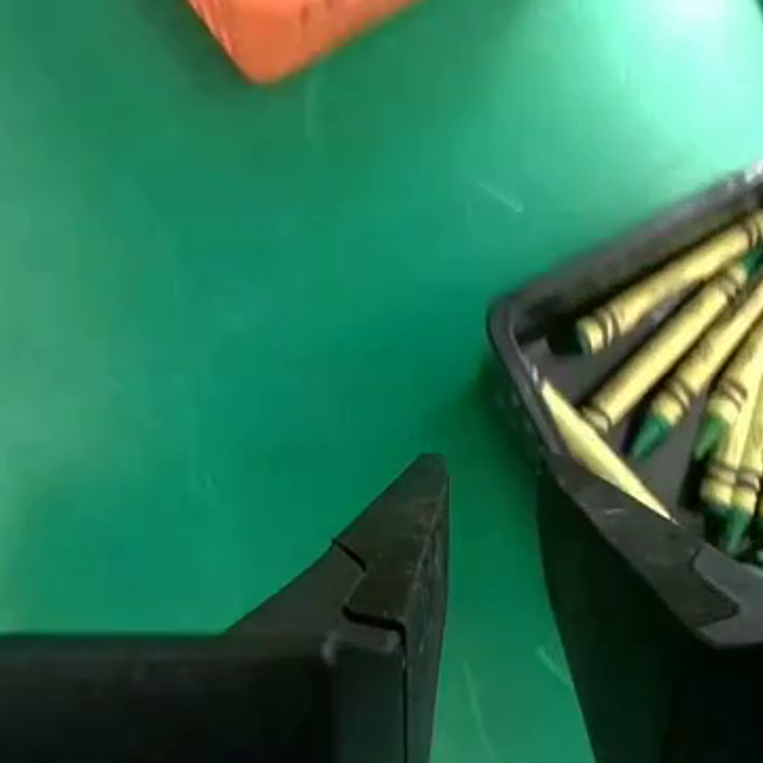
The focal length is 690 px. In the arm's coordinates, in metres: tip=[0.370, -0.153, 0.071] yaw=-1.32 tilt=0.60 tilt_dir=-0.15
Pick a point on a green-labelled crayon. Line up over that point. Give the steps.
Green-labelled crayon: pixel (694, 265)
Going straight down, the gripper lands at: (411, 499)
Gap right in the image ~ 0.079 m
Gap up in the image ~ 0.066 m
Image right, in the arm's axes = (cos(yaw), sin(yaw)) = (cos(-1.32), sin(-1.32)) = (0.248, -0.969)
Image up, in the arm's axes = (-sin(yaw), cos(yaw)) = (0.969, 0.248)
Move = gap right * image right + gap up * image up = 0.079 * (0.248, -0.969) + 0.066 * (0.969, 0.248) = (0.084, -0.060) m
Goal = tip + move = (0.370, -0.153) + (0.084, -0.060) = (0.454, -0.213) m
Distance to move = sqrt(0.084**2 + (-0.060)**2) = 0.103 m
Already lined up (within 0.02 m)? 0.103 >= 0.02, so no
